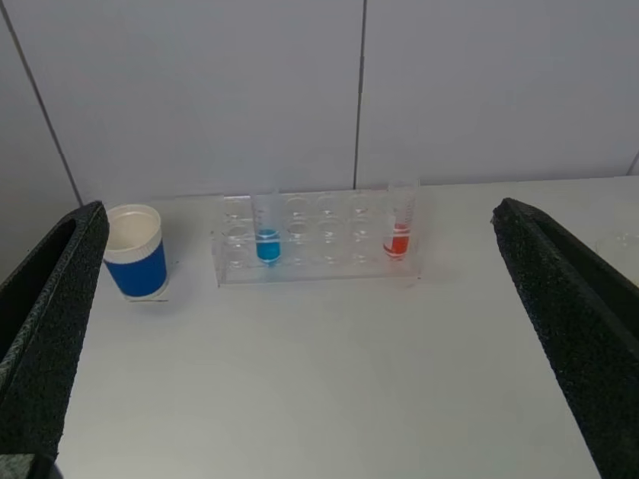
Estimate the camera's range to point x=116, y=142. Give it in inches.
around 25.5 in
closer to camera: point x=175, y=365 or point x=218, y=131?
point x=175, y=365
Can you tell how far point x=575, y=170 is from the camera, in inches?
around 28.8 in
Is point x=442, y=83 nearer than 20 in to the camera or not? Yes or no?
no
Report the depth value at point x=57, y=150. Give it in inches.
around 25.7 in
